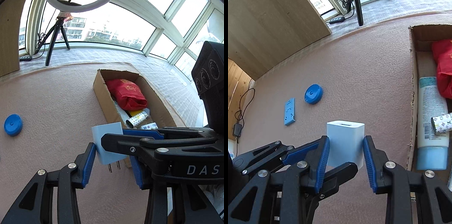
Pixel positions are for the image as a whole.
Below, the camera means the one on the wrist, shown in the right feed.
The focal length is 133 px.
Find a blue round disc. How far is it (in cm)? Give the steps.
Position in the image: (314, 93)
Edges: (308, 103), (318, 85)
Size in the image = √((318 - 308)² + (103 - 85)²) = 21 px
Real size ≈ 5.0 cm
Distance = focal length × real size / size in the image = 133 × 5.0 / 21 = 31.7 cm
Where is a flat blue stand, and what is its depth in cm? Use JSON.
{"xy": [290, 112], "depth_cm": 33.9}
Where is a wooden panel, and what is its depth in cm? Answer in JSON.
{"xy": [263, 18], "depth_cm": 34.3}
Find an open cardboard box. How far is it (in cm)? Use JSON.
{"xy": [412, 85], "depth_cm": 14.7}
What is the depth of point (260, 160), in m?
0.112
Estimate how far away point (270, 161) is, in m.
0.115
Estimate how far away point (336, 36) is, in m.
0.389
